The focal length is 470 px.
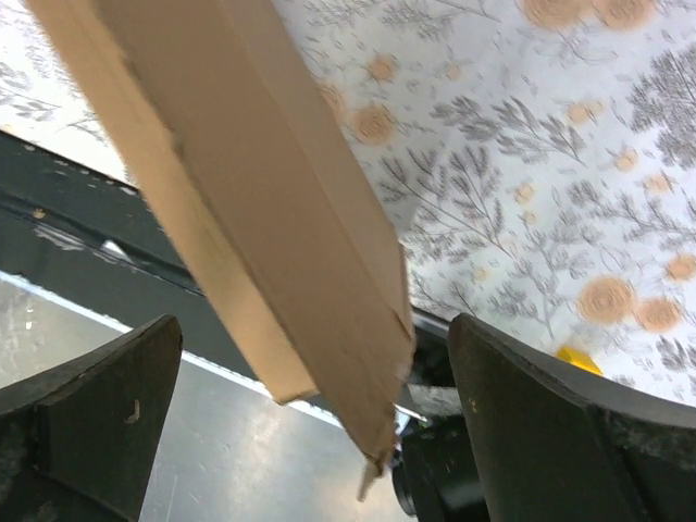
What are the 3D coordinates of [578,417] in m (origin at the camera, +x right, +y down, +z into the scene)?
(0.037, 0.025, 0.078)

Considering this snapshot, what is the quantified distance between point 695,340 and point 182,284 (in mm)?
408

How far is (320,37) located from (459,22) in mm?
93

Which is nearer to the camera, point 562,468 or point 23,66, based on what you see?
point 562,468

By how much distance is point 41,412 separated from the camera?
0.07m

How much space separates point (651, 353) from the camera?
1.245ft

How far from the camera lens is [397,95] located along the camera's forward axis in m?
0.33

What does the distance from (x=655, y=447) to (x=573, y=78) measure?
1.046 feet

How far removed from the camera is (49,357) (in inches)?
16.74

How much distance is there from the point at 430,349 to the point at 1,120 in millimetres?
392

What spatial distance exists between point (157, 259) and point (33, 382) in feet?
1.04

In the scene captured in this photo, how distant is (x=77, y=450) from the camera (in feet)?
0.27

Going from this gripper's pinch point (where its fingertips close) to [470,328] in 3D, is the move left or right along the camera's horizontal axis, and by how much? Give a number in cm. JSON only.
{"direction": "right", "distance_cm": 4.5}

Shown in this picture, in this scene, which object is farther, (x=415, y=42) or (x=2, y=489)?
(x=415, y=42)

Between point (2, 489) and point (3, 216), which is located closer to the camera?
point (2, 489)

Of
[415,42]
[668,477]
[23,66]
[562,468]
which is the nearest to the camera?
[668,477]

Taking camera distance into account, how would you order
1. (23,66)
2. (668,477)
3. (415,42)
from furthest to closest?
1. (23,66)
2. (415,42)
3. (668,477)

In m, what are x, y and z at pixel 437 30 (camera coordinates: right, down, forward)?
(0.059, -0.153, 0.319)

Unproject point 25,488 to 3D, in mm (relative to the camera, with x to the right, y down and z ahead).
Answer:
(-49, 35, 67)

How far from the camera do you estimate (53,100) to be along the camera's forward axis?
1.155ft

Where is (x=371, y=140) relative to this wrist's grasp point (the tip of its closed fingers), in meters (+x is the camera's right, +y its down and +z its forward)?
(0.027, -0.107, 0.196)

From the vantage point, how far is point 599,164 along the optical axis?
13.31 inches

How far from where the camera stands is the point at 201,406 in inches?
16.85

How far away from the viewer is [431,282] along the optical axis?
14.77 inches

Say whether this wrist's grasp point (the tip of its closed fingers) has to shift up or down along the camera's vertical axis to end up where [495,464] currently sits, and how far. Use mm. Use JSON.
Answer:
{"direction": "down", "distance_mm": 29}

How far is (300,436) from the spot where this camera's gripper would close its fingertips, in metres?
0.32

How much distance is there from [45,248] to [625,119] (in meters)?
0.46
